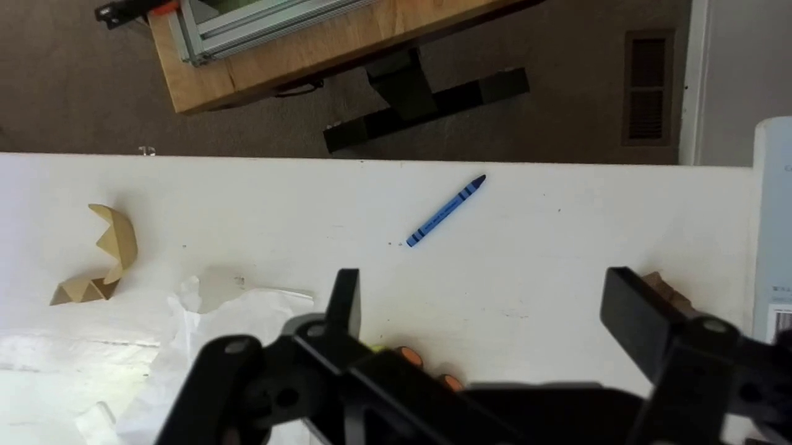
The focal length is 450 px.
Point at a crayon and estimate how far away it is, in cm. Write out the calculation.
Pixel: (445, 212)
Opposite edges: (407, 245), (485, 175)
Apparent size = √((485 − 407)² + (245 − 175)²) = 105 px
Real size ≈ 8.7 cm
Distance = focal length × real size / apparent size = 450 × 8.7 / 105 = 37.3 cm
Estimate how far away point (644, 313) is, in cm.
13.3
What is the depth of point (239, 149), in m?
1.442
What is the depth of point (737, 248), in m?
0.350
